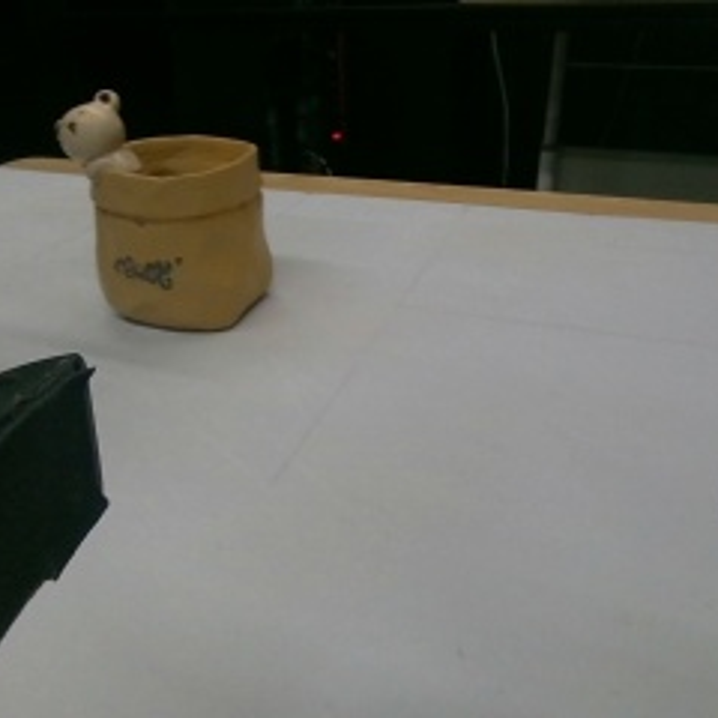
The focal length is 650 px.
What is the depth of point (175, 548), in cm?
20.0
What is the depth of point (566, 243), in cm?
38.2
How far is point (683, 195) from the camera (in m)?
1.614
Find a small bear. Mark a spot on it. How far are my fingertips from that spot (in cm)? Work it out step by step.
Where the fingertips would meet: pixel (411, 396), depth: about 11.2 cm
Small bear: pixel (85, 130), depth: about 27.4 cm
Forward = object depth - fingertip depth = 27.4 - 11.2 = 16.2 cm
Right of the fingertips: about -12.5 cm
Down from the fingertips: about -10.3 cm
Distance = sqrt(forward^2 + right^2 + down^2) = sqrt(16.2^2 + (-12.5)^2 + (-10.3)^2) = 22.9 cm
